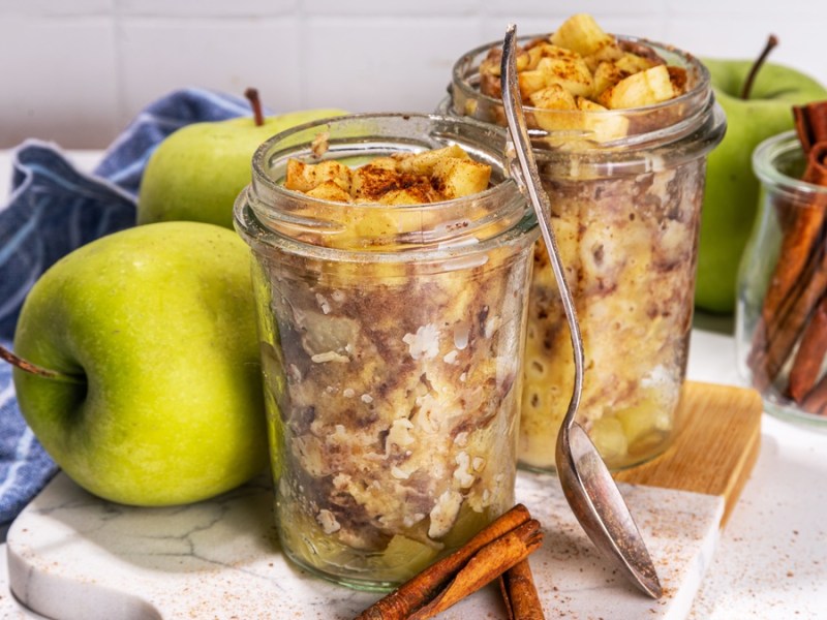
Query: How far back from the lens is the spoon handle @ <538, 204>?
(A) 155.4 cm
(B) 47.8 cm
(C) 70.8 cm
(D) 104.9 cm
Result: B
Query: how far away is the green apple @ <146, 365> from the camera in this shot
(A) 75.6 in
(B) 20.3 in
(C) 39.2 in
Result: B
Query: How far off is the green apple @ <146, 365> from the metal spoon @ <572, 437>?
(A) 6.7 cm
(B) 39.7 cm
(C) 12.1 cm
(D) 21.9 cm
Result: C
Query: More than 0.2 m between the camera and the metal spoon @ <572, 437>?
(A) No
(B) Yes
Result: B
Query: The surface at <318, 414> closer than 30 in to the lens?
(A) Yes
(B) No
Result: A
